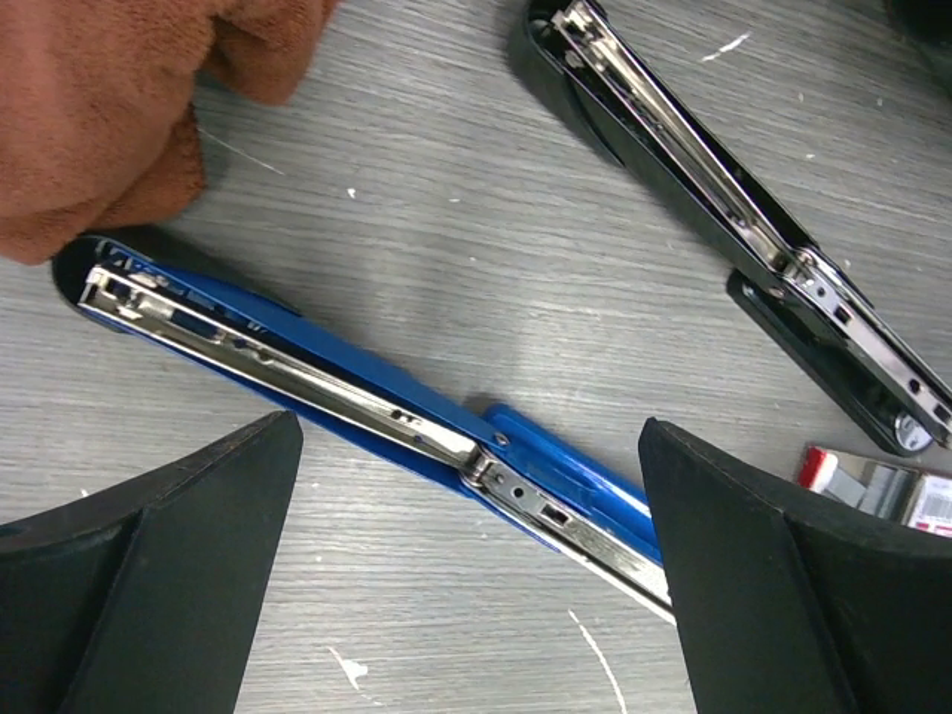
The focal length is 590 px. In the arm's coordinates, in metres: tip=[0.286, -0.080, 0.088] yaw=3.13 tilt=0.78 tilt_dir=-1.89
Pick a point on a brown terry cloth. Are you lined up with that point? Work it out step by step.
Brown terry cloth: at (100, 152)
Where the gripper would land, going straight down: (420, 381)
Error right in the image ≈ -0.081 m
Error up in the image ≈ 0.063 m
Image right, in the arm's axes = (cos(yaw), sin(yaw)) = (cos(3.13), sin(3.13)) = (-1.000, 0.012)
Image up, in the arm's axes = (-sin(yaw), cos(yaw)) = (-0.012, -1.000)
Move = error right × image right + error up × image up = -0.081 × (-1.000, 0.012) + 0.063 × (-0.012, -1.000) = (0.080, -0.064) m
New position = tip + move = (0.286, -0.080) + (0.080, -0.064) = (0.366, -0.144) m
Length of the move = √(0.080² + (-0.064)²) = 0.102 m
Lined up (within 0.02 m)? 0.102 ≥ 0.02, so no
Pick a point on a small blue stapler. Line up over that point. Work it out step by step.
Small blue stapler: at (143, 283)
Where the gripper would land, going straight down: (420, 381)
Error right in the image ≈ -0.083 m
Error up in the image ≈ 0.034 m
Image right, in the arm's axes = (cos(yaw), sin(yaw)) = (cos(3.13), sin(3.13)) = (-1.000, 0.012)
Image up, in the arm's axes = (-sin(yaw), cos(yaw)) = (-0.012, -1.000)
Move = error right × image right + error up × image up = -0.083 × (-1.000, 0.012) + 0.034 × (-0.012, -1.000) = (0.083, -0.035) m
New position = tip + move = (0.286, -0.080) + (0.083, -0.035) = (0.369, -0.115) m
Length of the move = √(0.083² + (-0.035)²) = 0.090 m
Lined up before the move (within 0.02 m)? 0.090 ≥ 0.02, so no
